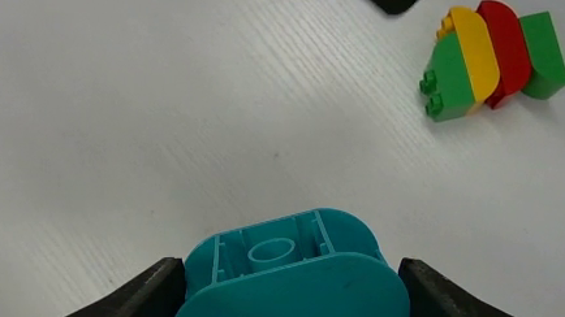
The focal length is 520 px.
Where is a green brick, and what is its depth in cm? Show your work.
Position in the image: (550, 76)
Opposite edges: (542, 13), (546, 99)
Size in pixels = √((546 - 542)² + (99 - 13)²) = 86 px
True size ≈ 5.3 cm
Depth = focal length · true size / size in pixels = 520 · 5.3 / 86 = 32.0 cm
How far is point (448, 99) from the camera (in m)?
0.310
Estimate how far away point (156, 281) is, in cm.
12.5
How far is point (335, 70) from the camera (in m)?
0.350
